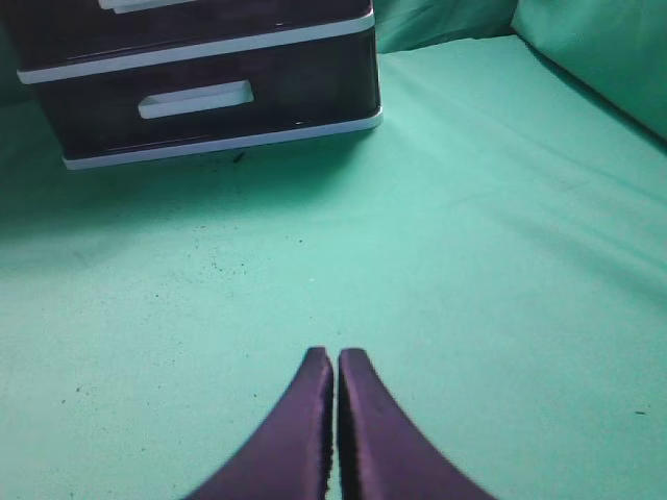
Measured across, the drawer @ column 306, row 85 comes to 84 mm.
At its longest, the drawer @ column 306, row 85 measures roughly 315 mm.
